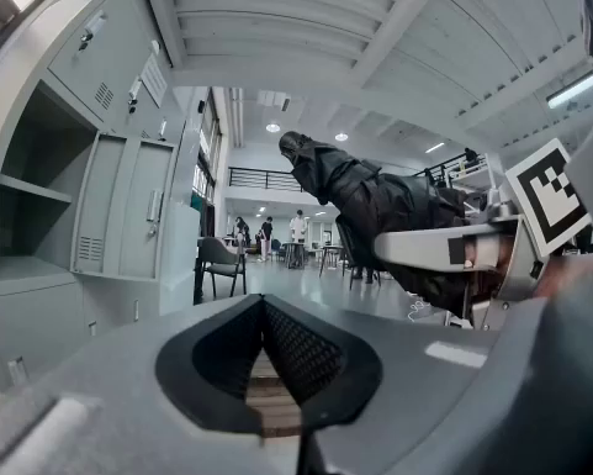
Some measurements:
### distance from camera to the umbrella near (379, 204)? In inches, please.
6.8 inches, roughly.

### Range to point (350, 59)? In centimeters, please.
Maybe 137.4 centimeters.

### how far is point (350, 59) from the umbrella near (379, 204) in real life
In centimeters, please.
About 216.4 centimeters apart.

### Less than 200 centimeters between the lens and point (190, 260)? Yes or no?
Yes.

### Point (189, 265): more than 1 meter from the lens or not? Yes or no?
Yes.

